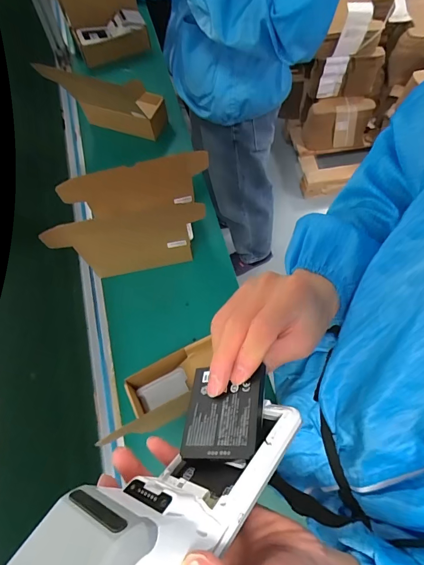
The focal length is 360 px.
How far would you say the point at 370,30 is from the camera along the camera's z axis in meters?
1.58

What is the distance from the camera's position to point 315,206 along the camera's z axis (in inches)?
78.18

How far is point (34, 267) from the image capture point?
2.676ft

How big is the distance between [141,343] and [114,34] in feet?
3.48

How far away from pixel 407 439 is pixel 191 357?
0.44 metres

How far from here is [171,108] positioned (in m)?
1.05

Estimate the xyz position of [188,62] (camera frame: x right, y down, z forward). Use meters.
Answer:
(-0.055, -0.504, 0.832)

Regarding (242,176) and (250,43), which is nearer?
(250,43)

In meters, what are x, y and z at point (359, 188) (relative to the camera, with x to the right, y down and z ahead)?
(0.169, -0.107, 0.416)

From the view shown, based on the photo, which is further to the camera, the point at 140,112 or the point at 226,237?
the point at 226,237

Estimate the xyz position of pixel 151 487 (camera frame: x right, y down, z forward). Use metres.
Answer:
(-0.039, 0.131, 0.231)

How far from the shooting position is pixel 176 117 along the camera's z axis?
1057 millimetres

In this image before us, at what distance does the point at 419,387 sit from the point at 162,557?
0.723 ft

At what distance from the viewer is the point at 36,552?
0.20m

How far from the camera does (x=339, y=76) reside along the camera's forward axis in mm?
1757

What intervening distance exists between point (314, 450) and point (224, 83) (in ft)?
2.47

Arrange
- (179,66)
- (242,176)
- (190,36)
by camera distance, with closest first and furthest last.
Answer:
1. (190,36)
2. (179,66)
3. (242,176)

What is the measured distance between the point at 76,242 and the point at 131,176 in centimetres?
16.1

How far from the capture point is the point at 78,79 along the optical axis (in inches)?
35.65

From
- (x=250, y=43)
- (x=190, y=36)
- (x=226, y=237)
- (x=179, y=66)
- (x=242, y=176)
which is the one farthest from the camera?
(x=226, y=237)

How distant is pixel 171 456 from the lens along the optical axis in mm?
286

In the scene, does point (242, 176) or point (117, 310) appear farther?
point (242, 176)

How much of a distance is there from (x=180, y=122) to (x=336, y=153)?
3.818ft
